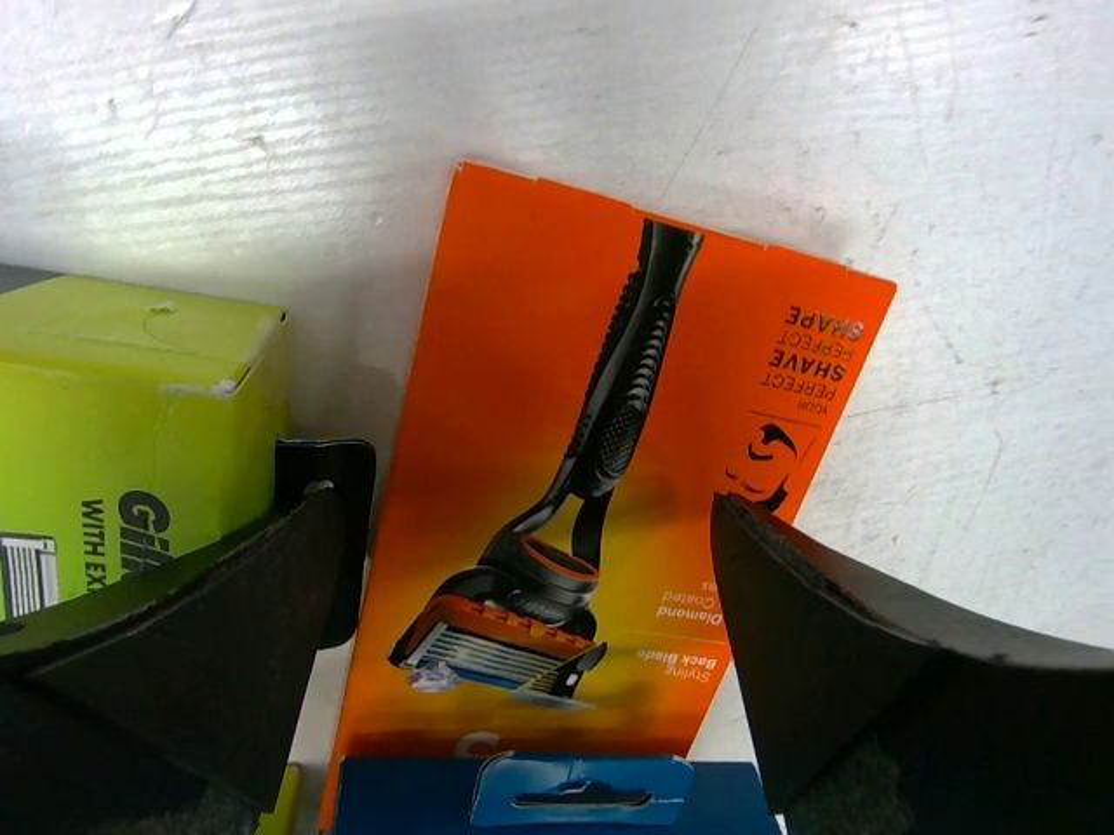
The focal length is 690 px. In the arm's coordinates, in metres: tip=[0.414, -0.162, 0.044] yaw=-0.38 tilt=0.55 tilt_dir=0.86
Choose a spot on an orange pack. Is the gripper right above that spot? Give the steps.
Orange pack: at (624, 364)
Going straight down, the gripper lands at: (526, 492)
Error right in the picture ~ 0.020 m
Error up in the picture ~ 0.030 m
Picture right, in the arm's axes = (cos(yaw), sin(yaw)) = (cos(-0.38), sin(-0.38)) = (0.929, -0.371)
Picture up, in the arm's axes = (-sin(yaw), cos(yaw)) = (0.371, 0.929)
Move = error right * picture right + error up * picture up = 0.020 * (0.929, -0.371) + 0.030 * (0.371, 0.929) = (0.030, 0.020) m
Goal = tip + move = (0.414, -0.162) + (0.030, 0.020) = (0.444, -0.142) m
Length of the move = sqrt(0.030**2 + 0.020**2) = 0.036 m
Lined up (within 0.02 m)? 0.036 >= 0.02, so no
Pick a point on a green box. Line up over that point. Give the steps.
Green box: at (145, 395)
Going straight down, the gripper lands at: (526, 492)
Error right in the picture ~ -0.062 m
Error up in the picture ~ 0.038 m
Picture right, in the arm's axes = (cos(yaw), sin(yaw)) = (cos(-0.38), sin(-0.38)) = (0.929, -0.371)
Picture up, in the arm's axes = (-sin(yaw), cos(yaw)) = (0.371, 0.929)
Move = error right * picture right + error up * picture up = -0.062 * (0.929, -0.371) + 0.038 * (0.371, 0.929) = (-0.044, 0.058) m
Goal = tip + move = (0.414, -0.162) + (-0.044, 0.058) = (0.370, -0.104) m
Length of the move = sqrt((-0.044)**2 + 0.058**2) = 0.073 m
Already lined up (within 0.02 m)? 0.073 >= 0.02, so no
